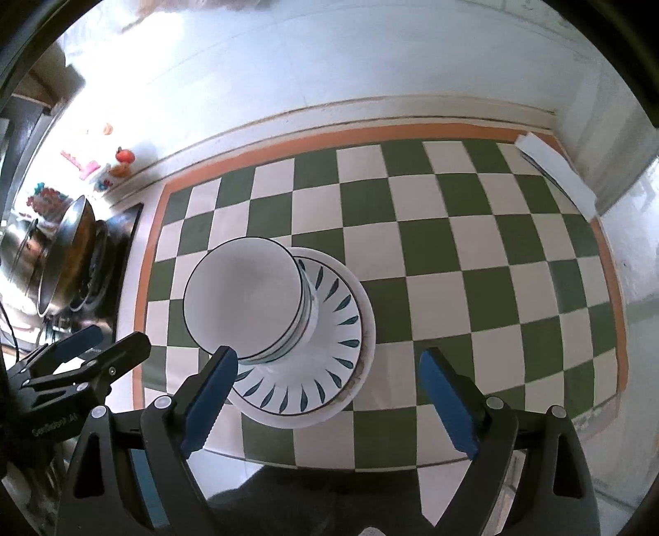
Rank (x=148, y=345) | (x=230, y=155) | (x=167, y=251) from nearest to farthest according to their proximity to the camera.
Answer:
(x=148, y=345), (x=167, y=251), (x=230, y=155)

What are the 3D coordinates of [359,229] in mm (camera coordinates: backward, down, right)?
(-345, -69, 41)

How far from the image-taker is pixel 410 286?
0.307 metres

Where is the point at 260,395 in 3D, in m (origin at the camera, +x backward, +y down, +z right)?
(-0.267, 0.134, -0.080)

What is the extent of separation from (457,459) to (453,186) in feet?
1.245

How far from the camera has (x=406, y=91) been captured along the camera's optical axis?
1.153ft

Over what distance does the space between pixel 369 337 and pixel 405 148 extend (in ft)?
1.038

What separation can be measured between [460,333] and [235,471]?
0.361 m

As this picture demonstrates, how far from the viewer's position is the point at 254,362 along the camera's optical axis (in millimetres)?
192

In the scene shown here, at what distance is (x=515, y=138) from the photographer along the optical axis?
34.1 cm

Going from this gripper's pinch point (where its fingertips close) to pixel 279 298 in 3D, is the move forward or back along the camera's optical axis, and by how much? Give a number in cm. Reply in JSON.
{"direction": "forward", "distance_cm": 8.2}

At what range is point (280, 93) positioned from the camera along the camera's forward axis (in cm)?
35.6

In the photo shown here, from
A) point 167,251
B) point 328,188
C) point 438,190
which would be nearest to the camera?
point 438,190

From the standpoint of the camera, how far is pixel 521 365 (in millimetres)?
244

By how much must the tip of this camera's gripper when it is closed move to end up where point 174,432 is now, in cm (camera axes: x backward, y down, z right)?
(7.0, 1.2, -5.0)

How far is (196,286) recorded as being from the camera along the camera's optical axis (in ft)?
0.710

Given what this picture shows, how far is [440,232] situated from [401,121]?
0.243 m

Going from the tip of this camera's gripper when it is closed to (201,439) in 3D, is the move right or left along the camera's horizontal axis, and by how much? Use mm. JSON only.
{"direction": "left", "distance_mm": 46}

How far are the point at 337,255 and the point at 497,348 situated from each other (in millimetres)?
244

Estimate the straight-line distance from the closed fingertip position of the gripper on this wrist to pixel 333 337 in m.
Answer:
0.152

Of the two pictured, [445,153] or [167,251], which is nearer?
[445,153]

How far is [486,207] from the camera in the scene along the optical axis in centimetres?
31.6

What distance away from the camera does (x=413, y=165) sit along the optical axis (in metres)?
0.360

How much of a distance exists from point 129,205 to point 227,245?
548mm

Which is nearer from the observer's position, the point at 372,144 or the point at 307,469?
the point at 307,469

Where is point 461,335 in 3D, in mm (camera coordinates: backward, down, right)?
(-276, 67, 160)
